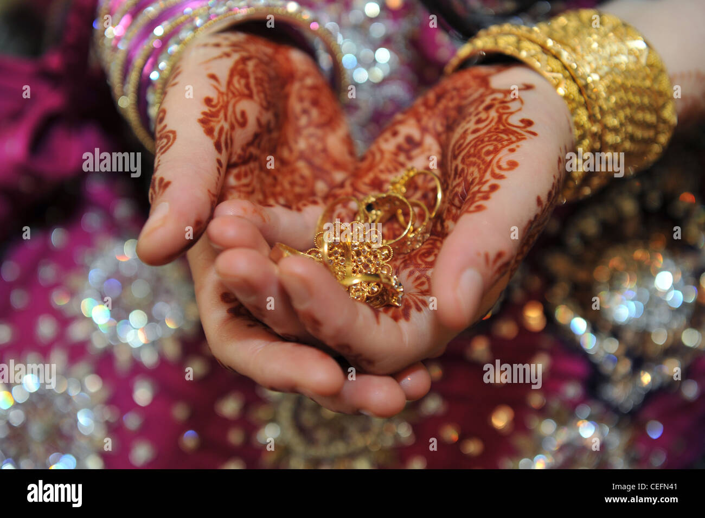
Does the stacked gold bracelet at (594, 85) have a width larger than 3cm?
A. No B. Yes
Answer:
B. Yes
